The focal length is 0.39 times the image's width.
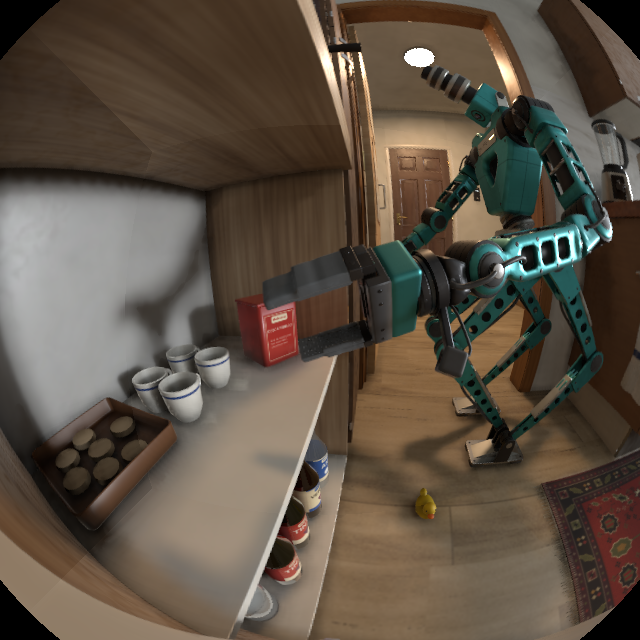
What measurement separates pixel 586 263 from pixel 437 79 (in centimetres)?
100.0

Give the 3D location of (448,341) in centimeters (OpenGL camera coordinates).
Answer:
(11.8, -2.0, -20.7)

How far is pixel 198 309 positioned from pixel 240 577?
1.848 ft

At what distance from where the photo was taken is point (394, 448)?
0.744 m

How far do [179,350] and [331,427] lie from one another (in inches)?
18.52

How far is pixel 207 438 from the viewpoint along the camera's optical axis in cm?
27.3

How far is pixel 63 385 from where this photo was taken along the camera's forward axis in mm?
213

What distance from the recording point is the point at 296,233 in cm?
53.9

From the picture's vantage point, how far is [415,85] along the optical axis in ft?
5.739

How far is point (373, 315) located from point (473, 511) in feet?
2.222

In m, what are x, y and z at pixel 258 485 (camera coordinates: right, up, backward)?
(-0.062, -0.168, -0.208)

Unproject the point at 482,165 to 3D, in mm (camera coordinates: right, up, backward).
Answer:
(515, 489, -561)

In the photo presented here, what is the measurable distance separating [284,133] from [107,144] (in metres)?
0.256

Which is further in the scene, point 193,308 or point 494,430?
point 494,430

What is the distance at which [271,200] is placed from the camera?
52.6 centimetres

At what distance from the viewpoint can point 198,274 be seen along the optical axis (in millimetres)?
560

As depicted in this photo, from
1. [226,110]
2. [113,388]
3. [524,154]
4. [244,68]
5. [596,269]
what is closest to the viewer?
[244,68]

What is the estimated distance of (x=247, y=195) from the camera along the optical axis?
531 millimetres

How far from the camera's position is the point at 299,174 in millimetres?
496

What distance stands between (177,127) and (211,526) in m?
0.442

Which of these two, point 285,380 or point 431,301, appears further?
point 285,380

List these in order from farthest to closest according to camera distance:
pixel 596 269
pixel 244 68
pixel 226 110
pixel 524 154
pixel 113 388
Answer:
pixel 596 269
pixel 524 154
pixel 113 388
pixel 226 110
pixel 244 68

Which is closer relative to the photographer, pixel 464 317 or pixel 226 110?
pixel 226 110
